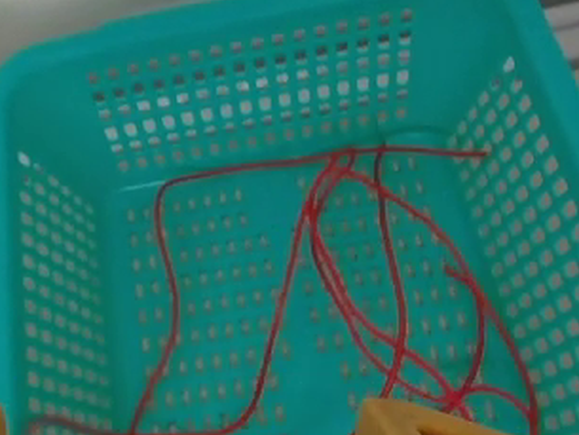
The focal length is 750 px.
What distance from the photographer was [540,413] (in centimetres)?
37.2

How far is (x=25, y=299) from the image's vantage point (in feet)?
1.027

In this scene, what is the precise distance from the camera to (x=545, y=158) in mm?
345

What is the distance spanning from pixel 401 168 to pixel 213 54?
0.421 feet

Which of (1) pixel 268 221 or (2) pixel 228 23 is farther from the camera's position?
(1) pixel 268 221

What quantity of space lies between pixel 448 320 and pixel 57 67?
0.763ft

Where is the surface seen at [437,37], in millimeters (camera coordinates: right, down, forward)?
(73, -91, 383)

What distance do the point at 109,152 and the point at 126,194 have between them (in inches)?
1.22

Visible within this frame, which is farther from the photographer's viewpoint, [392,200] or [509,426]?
[392,200]

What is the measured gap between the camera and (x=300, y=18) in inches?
14.20

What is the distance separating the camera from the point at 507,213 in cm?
37.9

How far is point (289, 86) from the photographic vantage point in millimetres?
396

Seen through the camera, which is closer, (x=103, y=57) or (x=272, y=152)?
(x=103, y=57)

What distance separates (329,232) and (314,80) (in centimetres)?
8.3

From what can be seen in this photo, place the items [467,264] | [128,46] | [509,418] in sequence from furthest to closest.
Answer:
[467,264]
[509,418]
[128,46]

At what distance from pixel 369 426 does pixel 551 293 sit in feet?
0.923

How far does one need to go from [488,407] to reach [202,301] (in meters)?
0.149

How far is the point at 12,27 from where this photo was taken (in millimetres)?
448

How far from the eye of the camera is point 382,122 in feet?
1.416

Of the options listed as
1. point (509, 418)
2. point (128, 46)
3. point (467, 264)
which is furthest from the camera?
point (467, 264)

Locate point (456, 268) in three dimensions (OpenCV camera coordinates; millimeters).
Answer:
(85, 26, 407)

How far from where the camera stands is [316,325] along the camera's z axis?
397 mm

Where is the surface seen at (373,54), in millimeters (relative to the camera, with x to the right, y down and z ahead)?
(42, -84, 390)
